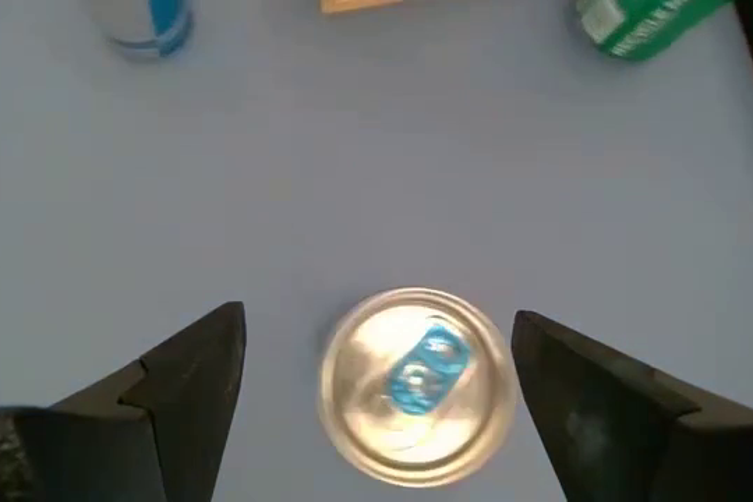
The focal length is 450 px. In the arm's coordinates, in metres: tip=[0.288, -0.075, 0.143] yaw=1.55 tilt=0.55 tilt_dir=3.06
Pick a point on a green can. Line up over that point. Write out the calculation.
Green can: at (632, 27)
Where the gripper would land: (351, 335)
Error right in the picture ≈ 0.153 m
Error up in the picture ≈ 0.167 m
Picture right, in the arm's axes = (cos(yaw), sin(yaw)) = (cos(1.55), sin(1.55)) = (0.021, 1.000)
Picture up, in the arm's axes = (-sin(yaw), cos(yaw)) = (-1.000, 0.021)
Move = error right * picture right + error up * picture up = 0.153 * (0.021, 1.000) + 0.167 * (-1.000, 0.021) = (-0.164, 0.157) m
Goal = tip + move = (0.288, -0.075) + (-0.164, 0.157) = (0.124, 0.082) m
Distance to move = sqrt((-0.164)^2 + 0.157^2) = 0.227 m
Already lined up (within 0.02 m)? 0.227 >= 0.02, so no
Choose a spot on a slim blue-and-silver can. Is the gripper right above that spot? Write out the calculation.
Slim blue-and-silver can: at (145, 25)
Where the gripper would land: (351, 335)
Error right in the picture ≈ -0.111 m
Error up in the picture ≈ 0.161 m
Picture right, in the arm's axes = (cos(yaw), sin(yaw)) = (cos(1.55), sin(1.55)) = (0.021, 1.000)
Picture up, in the arm's axes = (-sin(yaw), cos(yaw)) = (-1.000, 0.021)
Move = error right * picture right + error up * picture up = -0.111 * (0.021, 1.000) + 0.161 * (-1.000, 0.021) = (-0.163, -0.108) m
Goal = tip + move = (0.288, -0.075) + (-0.163, -0.108) = (0.125, -0.183) m
Distance to move = sqrt((-0.163)^2 + (-0.108)^2) = 0.196 m
Lined up (within 0.02 m)? 0.196 >= 0.02, so no
